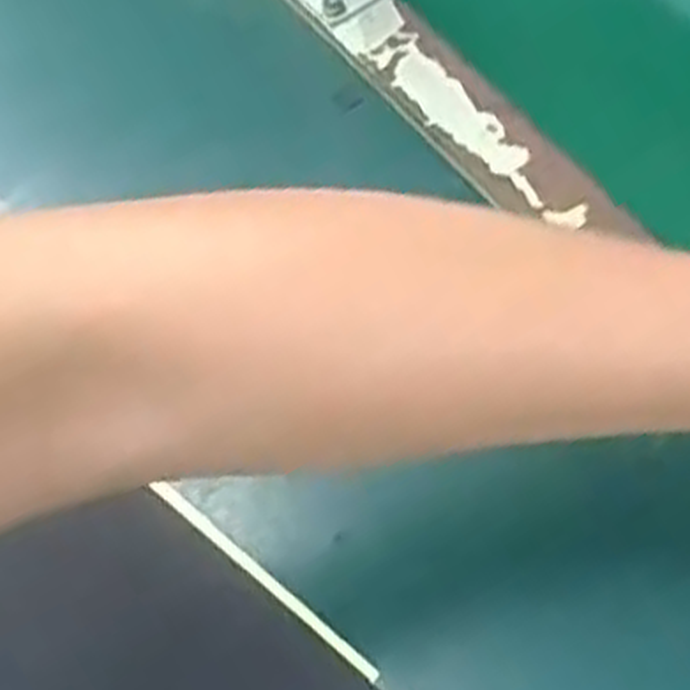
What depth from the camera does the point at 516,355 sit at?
32.0cm

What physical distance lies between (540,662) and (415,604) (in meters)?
0.054

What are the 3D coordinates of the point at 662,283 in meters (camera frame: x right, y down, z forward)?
(0.090, -0.018, 0.321)

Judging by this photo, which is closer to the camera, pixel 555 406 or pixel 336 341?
pixel 336 341

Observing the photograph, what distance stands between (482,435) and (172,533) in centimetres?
18.5

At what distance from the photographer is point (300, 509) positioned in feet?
1.503

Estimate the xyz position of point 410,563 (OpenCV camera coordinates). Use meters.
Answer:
(0.025, 0.086, 0.443)

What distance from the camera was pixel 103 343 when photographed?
11.43 inches

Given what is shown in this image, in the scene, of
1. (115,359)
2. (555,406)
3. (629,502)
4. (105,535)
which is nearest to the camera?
(115,359)

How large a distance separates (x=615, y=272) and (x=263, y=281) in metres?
0.096

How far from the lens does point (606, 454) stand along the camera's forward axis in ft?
1.466

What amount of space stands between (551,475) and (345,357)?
0.550 feet

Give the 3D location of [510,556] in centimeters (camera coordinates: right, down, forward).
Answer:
(6.4, 8.2, 43.7)

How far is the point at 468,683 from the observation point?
0.414m

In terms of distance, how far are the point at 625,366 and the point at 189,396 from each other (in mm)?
125

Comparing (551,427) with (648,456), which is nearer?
(551,427)

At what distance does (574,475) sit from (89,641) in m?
0.204

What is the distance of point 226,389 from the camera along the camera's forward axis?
0.995 ft

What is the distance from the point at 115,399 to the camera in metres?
0.294

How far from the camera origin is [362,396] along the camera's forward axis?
316mm

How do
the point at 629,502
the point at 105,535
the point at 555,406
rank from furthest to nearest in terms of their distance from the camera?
the point at 105,535 > the point at 629,502 > the point at 555,406

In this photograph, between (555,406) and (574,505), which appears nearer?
(555,406)

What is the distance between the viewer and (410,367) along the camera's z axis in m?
0.315
